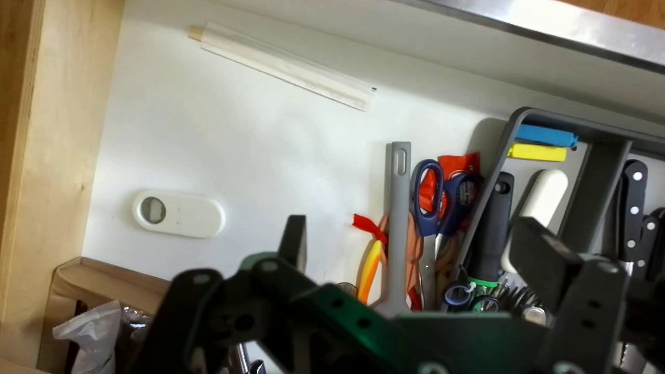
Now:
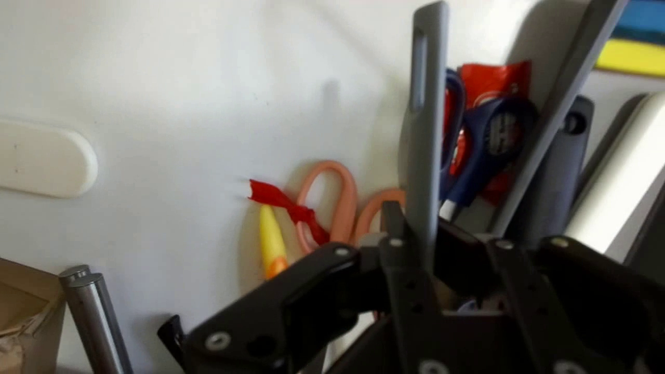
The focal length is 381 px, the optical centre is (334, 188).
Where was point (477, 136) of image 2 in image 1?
[451, 194]
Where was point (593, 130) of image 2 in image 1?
[515, 190]
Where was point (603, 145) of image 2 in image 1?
[523, 198]
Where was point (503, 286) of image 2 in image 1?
on the gripper
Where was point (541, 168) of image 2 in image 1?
[486, 213]
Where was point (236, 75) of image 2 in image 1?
[311, 164]
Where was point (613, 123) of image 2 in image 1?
[527, 186]
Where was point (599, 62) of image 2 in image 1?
[513, 154]
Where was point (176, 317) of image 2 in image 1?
hidden
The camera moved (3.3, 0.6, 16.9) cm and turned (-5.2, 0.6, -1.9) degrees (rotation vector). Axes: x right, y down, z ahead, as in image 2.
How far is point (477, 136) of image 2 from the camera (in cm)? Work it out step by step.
Same point in image 1: (451, 194)
Lens distortion: small
With the camera's turn undone = (451, 194) rotated by (5.2, -0.6, 1.9) degrees = (447, 163)
Disparity in x = 447 - 477 = -30 px
Pixels from centre = 447 - 334 = 113 px
Depth = (focal length × move right - pixels from centre × move ahead) / disparity = (381 × 3.3 - 113 × 16.9) / (-30) = (1257.3 - 1909.7) / (-30) = -652.4 / (-30) = 21.7 cm
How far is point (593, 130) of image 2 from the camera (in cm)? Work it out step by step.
Same point in image 1: (515, 190)
Lens distortion: small
With the camera's turn undone = (515, 190) rotated by (5.2, -0.6, 1.9) degrees = (511, 161)
Disparity in x = 511 - 593 = -82 px
Pixels from centre = 511 - 334 = 177 px
Depth = (focal length × move right - pixels from centre × move ahead) / disparity = (381 × 3.3 - 177 × 16.9) / (-82) = (1257.3 - 2991.3) / (-82) = -1734 / (-82) = 21.1 cm
